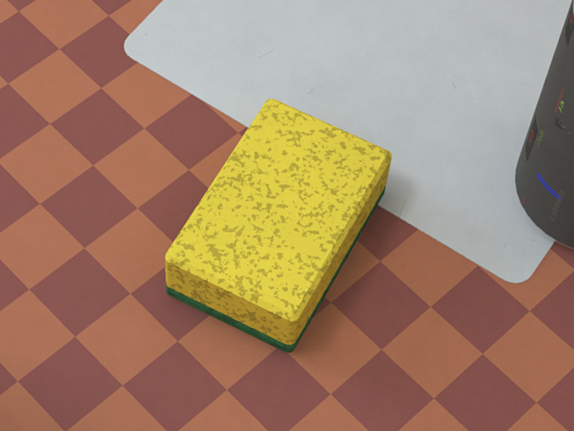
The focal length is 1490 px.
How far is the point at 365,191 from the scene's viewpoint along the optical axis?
0.594 meters

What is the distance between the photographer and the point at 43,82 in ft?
2.134

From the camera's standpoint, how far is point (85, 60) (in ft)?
2.158

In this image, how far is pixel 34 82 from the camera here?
2.132ft

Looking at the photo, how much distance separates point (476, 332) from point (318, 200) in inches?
3.27

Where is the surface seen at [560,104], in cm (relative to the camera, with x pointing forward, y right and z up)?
(56.1, 10.3, 4.2)

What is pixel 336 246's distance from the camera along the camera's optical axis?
581mm

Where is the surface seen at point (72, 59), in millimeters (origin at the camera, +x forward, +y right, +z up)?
(658, -94, 69)

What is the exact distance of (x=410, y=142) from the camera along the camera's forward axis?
0.644 m

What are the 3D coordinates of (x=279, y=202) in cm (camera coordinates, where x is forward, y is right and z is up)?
(58.9, -0.3, 0.5)

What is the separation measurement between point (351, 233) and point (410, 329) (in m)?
0.046

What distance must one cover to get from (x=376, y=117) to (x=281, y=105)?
0.181 feet

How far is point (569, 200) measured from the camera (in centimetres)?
59.1

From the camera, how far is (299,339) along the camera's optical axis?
588mm

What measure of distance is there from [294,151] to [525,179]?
96 mm

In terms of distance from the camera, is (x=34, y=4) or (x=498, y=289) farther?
(x=34, y=4)

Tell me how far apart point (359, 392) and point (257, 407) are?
0.133ft

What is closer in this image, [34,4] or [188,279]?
[188,279]

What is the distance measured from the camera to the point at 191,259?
1.880 feet

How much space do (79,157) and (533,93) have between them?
0.202 meters

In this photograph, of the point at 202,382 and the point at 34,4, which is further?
the point at 34,4
